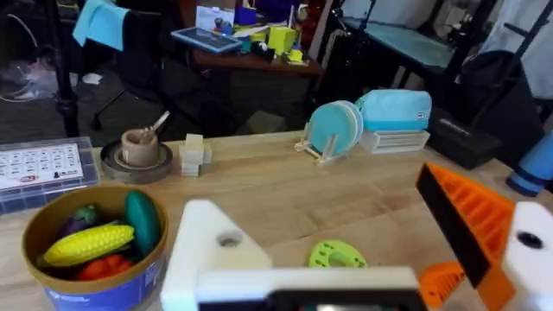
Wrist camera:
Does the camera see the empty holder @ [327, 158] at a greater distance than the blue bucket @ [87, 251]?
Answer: yes
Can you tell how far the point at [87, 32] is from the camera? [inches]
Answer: 60.9in.
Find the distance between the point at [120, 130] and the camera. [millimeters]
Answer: 2255mm or so.
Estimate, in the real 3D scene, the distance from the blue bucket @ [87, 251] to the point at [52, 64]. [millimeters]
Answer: Just about 2860mm.
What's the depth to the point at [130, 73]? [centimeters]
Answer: Approximately 174.7cm.
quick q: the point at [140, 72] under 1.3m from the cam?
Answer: no
